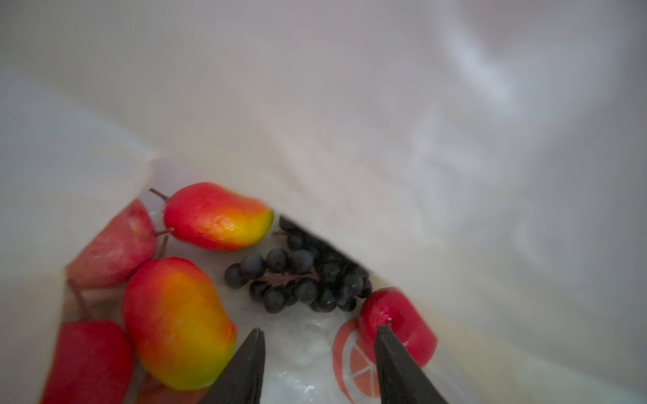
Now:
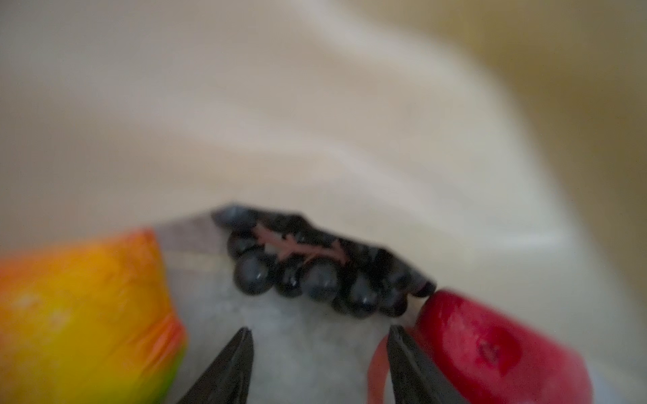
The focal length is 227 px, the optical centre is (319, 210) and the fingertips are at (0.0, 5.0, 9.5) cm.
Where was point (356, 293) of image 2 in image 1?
[324, 299]
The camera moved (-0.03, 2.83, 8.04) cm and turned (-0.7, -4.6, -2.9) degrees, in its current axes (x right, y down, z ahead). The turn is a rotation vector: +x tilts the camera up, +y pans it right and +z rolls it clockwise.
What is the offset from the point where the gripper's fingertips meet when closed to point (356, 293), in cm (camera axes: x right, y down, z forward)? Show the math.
Match in image 1: (324, 299)
Lens distortion: small
With the camera's turn undone = (324, 299) rotated by (0.7, 4.6, 2.9) degrees = (338, 297)
Shift in x = 338 - 356 = -18 px
Pixels from centre = 338 - 319 = 19 px
Depth = (focal length · move right - pixels from centre · move ahead) / shift = (227 · (-0.03) - 19 · 8.04) / (-18) = (-6.81 - 152.76) / (-18) = -159.57 / (-18) = 8.9 cm
Right of the camera ≈ 1.4 cm
Down from the camera ≈ 3.1 cm
Offset = (right, down, depth) - fingertips = (1.4, 3.1, 8.9) - (0.0, 5.0, 9.5) = (1.4, -1.9, -0.6) cm
Between the fingers? no
